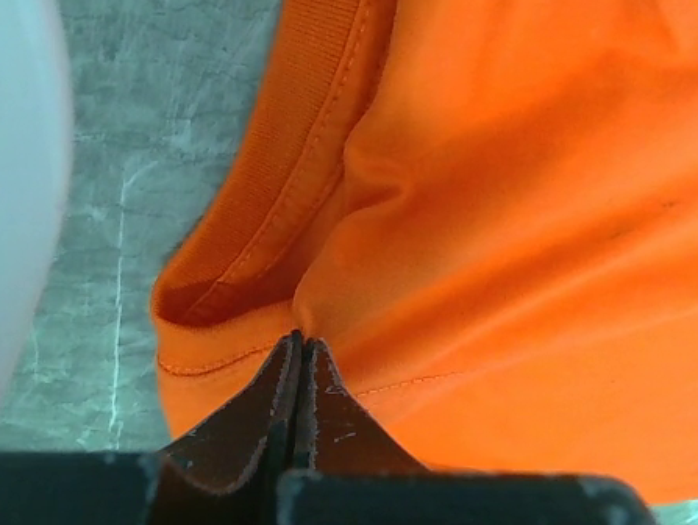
The 3D distance between the spot at (297, 233) and the spot at (491, 117) comes to 6cm.
The 3D distance between the spot at (644, 102) and the spot at (361, 122) comes to 8cm.
The 3D distance between the spot at (395, 86) and the spot at (664, 300) comes to 14cm.
The range from the camera to the spot at (361, 122) is 16cm.
In camera coordinates, the spot at (665, 292) has a depth of 23cm.
